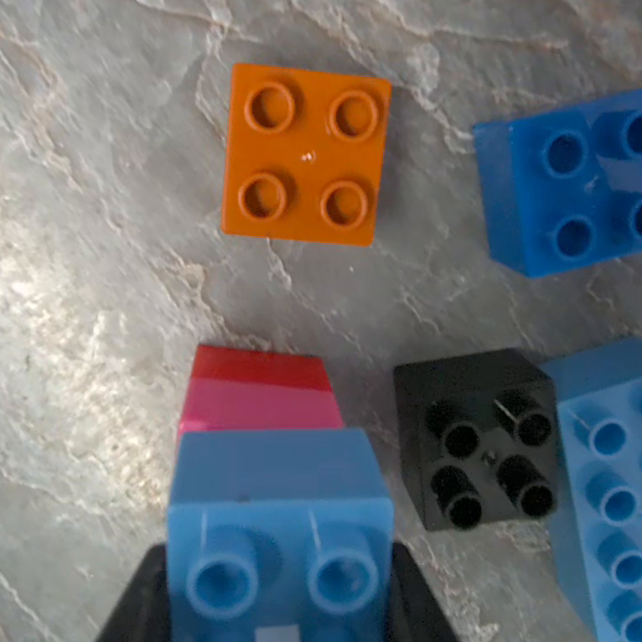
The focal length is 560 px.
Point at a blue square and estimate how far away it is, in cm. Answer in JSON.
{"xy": [568, 166], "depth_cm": 11.3}
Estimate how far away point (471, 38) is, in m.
0.128
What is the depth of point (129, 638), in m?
0.065
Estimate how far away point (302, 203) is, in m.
0.114
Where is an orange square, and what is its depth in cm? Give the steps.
Position in the image: (305, 148)
Endpoints: (227, 147), (382, 163)
Size in pixels = sqrt((382 - 227)^2 + (163 - 147)^2) = 156 px
Real size: about 3.1 cm
Depth = focal length * real size / size in pixels = 560 * 3.1 / 156 = 11.1 cm
